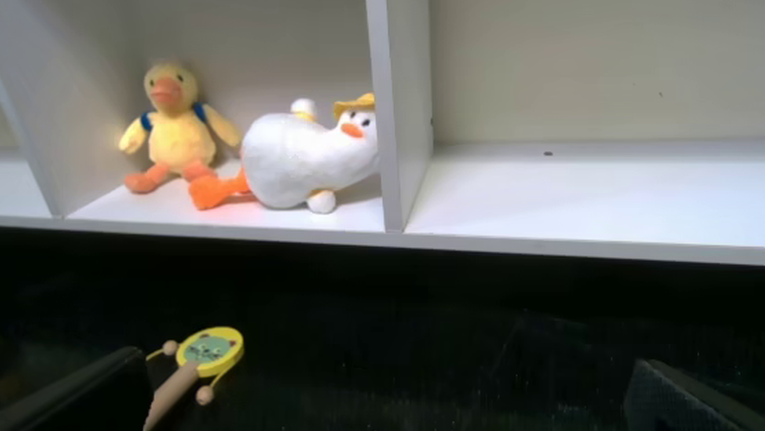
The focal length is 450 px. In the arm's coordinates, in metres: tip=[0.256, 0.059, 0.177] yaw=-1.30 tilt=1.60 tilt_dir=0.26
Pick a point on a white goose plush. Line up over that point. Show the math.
White goose plush: pixel (307, 160)
Going straight down, the gripper lands: below the picture
Gap right in the picture ≈ -0.052 m
Gap up in the picture ≈ 0.251 m
Picture right, in the arm's axes = (cos(yaw), sin(yaw)) = (cos(-1.30), sin(-1.30)) = (0.267, -0.964)
Picture up, in the arm's axes = (-sin(yaw), cos(yaw)) = (0.964, 0.267)
Move = gap right × picture right + gap up × picture up = -0.052 × (0.267, -0.964) + 0.251 × (0.964, 0.267) = (0.228, 0.117) m
New position = tip + move = (0.256, 0.059) + (0.228, 0.117) = (0.484, 0.176) m
Distance to move = √(0.228² + 0.117²) = 0.256 m
Lined up to begin with (within 0.02 m)? 0.256 ≥ 0.02, so no
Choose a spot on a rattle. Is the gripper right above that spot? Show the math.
Rattle: pixel (207, 354)
Going straight down, the gripper lands: below the picture
Gap right in the picture ≈ -0.139 m
Gap up in the picture ≈ 0.180 m
Picture right, in the arm's axes = (cos(yaw), sin(yaw)) = (cos(-1.30), sin(-1.30)) = (0.267, -0.964)
Picture up, in the arm's axes = (-sin(yaw), cos(yaw)) = (0.964, 0.267)
Move = gap right × picture right + gap up × picture up = -0.139 × (0.267, -0.964) + 0.180 × (0.964, 0.267) = (0.136, 0.182) m
New position = tip + move = (0.256, 0.059) + (0.136, 0.182) = (0.392, 0.241) m
Distance to move = √(0.136² + 0.182²) = 0.227 m
Lined up (within 0.02 m)? 0.227 ≥ 0.02, so no
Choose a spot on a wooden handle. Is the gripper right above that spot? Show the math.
Wooden handle: pixel (169, 391)
Going straight down, the gripper lands: below the picture
Gap right in the picture ≈ -0.152 m
Gap up in the picture ≈ 0.143 m
Picture right, in the arm's axes = (cos(yaw), sin(yaw)) = (cos(-1.30), sin(-1.30)) = (0.267, -0.964)
Picture up, in the arm's axes = (-sin(yaw), cos(yaw)) = (0.964, 0.267)
Move = gap right × picture right + gap up × picture up = -0.152 × (0.267, -0.964) + 0.143 × (0.964, 0.267) = (0.097, 0.185) m
New position = tip + move = (0.256, 0.059) + (0.097, 0.185) = (0.353, 0.244) m
Distance to move = √(0.097² + 0.185²) = 0.209 m
Lined up (within 0.02 m)? 0.209 ≥ 0.02, so no
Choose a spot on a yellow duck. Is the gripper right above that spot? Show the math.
Yellow duck: pixel (182, 143)
Going straight down, the gripper lands: below the picture
Gap right in the picture ≈ -0.192 m
Gap up in the picture ≈ 0.357 m
Picture right, in the arm's axes = (cos(yaw), sin(yaw)) = (cos(-1.30), sin(-1.30)) = (0.267, -0.964)
Picture up, in the arm's axes = (-sin(yaw), cos(yaw)) = (0.964, 0.267)
Move = gap right × picture right + gap up × picture up = -0.192 × (0.267, -0.964) + 0.357 × (0.964, 0.267) = (0.293, 0.280) m
New position = tip + move = (0.256, 0.059) + (0.293, 0.280) = (0.549, 0.339) m
Distance to move = √(0.293² + 0.280²) = 0.405 m
Lined up (within 0.02 m)? 0.405 ≥ 0.02, so no
